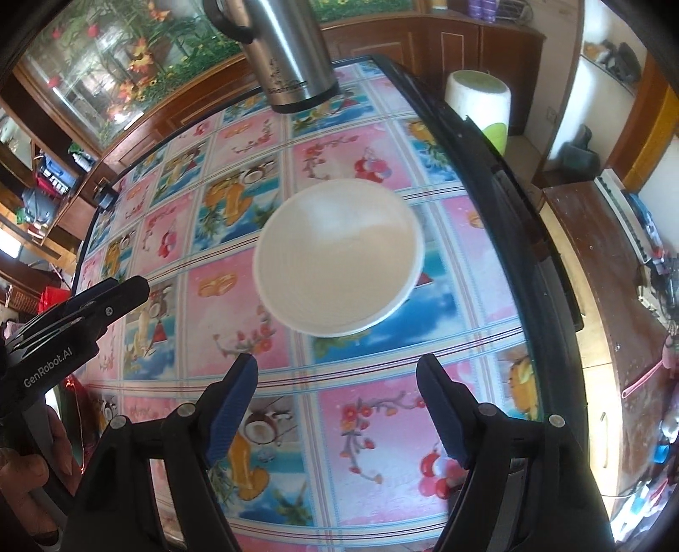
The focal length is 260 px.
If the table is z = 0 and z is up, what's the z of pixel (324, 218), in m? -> 0.023 m
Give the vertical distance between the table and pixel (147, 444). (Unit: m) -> 0.148 m
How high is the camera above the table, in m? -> 0.202 m
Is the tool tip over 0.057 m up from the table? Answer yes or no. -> yes
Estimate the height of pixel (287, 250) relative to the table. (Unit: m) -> 0.027 m
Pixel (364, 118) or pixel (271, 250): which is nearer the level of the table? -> pixel (364, 118)
